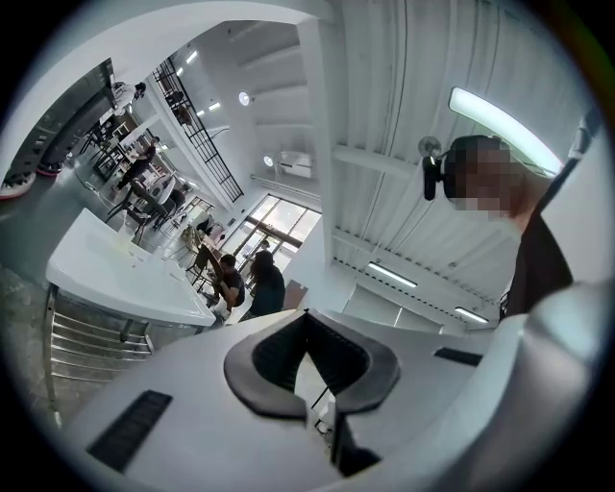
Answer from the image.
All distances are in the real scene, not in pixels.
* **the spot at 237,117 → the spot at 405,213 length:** 7.36 m
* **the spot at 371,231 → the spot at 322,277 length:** 2.64 m
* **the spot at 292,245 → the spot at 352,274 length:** 2.57 m
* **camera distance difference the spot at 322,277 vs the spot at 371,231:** 2.11 m
